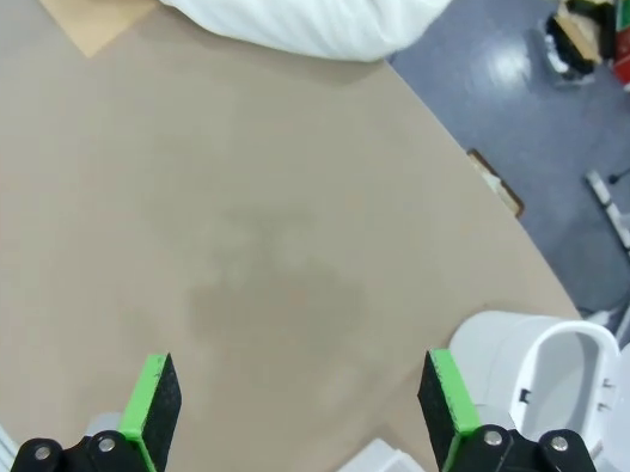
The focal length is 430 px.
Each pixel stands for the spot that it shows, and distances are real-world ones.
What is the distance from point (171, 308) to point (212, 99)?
21.3cm

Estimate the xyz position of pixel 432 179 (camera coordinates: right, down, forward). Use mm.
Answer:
(125, -60, 452)

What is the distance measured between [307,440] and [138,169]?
1.058 feet

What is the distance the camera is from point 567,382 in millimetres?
391

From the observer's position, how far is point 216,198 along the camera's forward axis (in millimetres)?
414

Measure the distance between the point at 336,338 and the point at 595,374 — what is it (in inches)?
10.32

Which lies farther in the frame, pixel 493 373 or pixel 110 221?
pixel 110 221

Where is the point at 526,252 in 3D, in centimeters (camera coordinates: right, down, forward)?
(24.7, 1.9, 46.6)

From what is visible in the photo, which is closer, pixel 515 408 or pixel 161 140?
pixel 515 408

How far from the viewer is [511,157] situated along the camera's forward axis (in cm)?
148.6

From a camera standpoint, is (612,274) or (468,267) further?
(612,274)

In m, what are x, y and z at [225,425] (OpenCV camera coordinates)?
(-0.089, 0.189, 0.399)

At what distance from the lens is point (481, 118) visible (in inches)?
58.13

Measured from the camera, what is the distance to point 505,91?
1.50 meters

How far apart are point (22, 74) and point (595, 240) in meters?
1.89

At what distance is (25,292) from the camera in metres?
0.38

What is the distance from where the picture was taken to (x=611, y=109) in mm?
1599

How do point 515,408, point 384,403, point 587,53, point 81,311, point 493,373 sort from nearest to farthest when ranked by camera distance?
point 515,408 → point 493,373 → point 81,311 → point 384,403 → point 587,53

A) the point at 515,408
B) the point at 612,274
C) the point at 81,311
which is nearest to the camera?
the point at 515,408

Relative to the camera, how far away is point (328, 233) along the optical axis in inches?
16.89

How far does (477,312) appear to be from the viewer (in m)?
0.45

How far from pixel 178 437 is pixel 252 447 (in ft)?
0.25

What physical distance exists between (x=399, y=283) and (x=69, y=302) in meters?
0.34
